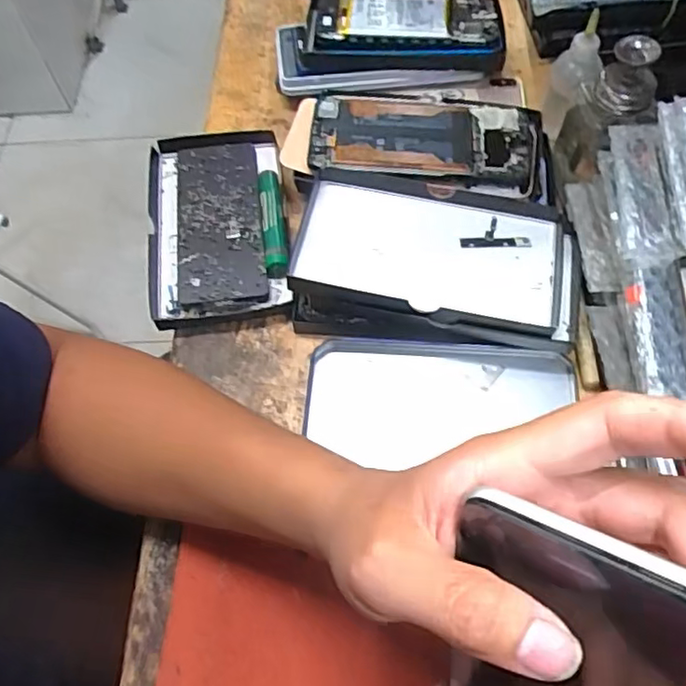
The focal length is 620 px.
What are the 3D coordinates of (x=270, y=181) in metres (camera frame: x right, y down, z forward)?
(-0.057, -0.127, 0.489)

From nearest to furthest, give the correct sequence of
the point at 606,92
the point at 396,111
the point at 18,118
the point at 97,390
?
the point at 97,390, the point at 606,92, the point at 396,111, the point at 18,118

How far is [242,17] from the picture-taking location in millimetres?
604

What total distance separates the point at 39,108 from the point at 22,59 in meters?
0.108

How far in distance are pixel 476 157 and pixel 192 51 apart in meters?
1.252

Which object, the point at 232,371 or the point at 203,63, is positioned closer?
the point at 232,371

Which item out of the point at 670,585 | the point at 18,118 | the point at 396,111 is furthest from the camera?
the point at 18,118

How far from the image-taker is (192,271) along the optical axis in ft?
1.482

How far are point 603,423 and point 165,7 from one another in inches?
66.59

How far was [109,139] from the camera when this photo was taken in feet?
4.508

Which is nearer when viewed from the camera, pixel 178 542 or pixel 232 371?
pixel 178 542

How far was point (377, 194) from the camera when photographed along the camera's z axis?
1.477 ft

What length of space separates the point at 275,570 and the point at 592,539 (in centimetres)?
22.5

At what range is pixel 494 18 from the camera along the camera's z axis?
543 millimetres

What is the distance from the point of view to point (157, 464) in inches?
12.71

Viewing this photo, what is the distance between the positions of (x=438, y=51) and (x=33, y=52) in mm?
1122

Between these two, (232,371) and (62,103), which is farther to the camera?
(62,103)

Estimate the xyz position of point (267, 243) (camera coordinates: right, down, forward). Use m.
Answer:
(-0.056, -0.074, 0.463)

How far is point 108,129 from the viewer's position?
143.4cm

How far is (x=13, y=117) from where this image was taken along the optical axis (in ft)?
4.475

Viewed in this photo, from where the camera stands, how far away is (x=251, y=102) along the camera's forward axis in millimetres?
549

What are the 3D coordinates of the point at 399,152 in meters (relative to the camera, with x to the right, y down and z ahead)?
(0.042, -0.143, 0.464)

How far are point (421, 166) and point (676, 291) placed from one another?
20.6 centimetres
